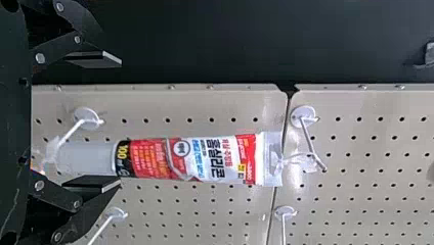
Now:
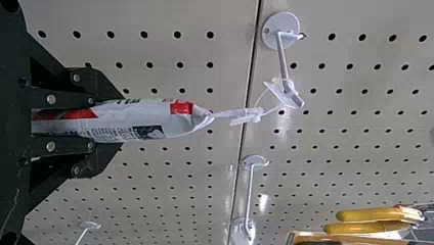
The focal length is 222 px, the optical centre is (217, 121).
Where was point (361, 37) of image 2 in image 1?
[358, 119]
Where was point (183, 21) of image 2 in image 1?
[238, 112]
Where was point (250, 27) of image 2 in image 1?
[281, 115]
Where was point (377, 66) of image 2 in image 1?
[373, 137]
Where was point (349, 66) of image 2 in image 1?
[353, 137]
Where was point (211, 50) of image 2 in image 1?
[256, 128]
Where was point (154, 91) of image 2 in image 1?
hidden
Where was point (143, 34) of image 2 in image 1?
[211, 119]
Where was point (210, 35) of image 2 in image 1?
[255, 119]
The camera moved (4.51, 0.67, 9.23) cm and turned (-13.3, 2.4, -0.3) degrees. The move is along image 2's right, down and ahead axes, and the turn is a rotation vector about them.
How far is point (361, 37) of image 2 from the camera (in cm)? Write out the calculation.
Same point in image 1: (358, 119)
Lens distortion: small
Corrected for the turn = (358, 119) rotated by (13.3, -2.4, 0.3) degrees = (349, 68)
Shift in y = 68 - 37 = 31 px
Pixels from centre = 68 - 121 = -53 px
Depth = (focal length * move down - pixels from centre * move ahead) / shift = (222 * 0.67 - (-53) * 9.23) / 31 = (148.74 - (-489.19)) / 31 = 637.93 / 31 = 20.6 cm
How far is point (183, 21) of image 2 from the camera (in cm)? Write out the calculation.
Same point in image 1: (238, 112)
Lens distortion: small
Corrected for the turn = (238, 112) rotated by (13.3, -2.4, 0.3) degrees = (229, 59)
Shift in x = 229 - 183 = 46 px
Pixels from centre = 229 - 217 = 12 px
Depth = (focal length * move right - pixels from centre * move ahead) / shift = (222 * 4.51 - 12 * 9.23) / 46 = (1001.22 - 110.76) / 46 = 890.46 / 46 = 19.4 cm
